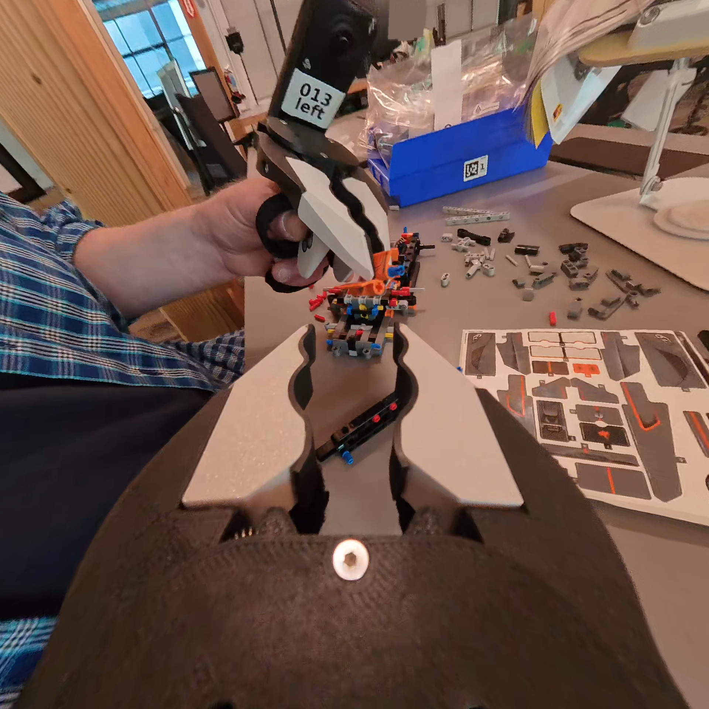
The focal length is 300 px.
am i right that pixel (310, 123) is further from camera than pixel (680, 567)
(Y/N) Y
Seen from the camera, which is farther off, pixel (111, 103) or pixel (8, 708)? Probably pixel (111, 103).
Say which is nearer to the lens: pixel (348, 380) or pixel (364, 462). The closer one is pixel (364, 462).
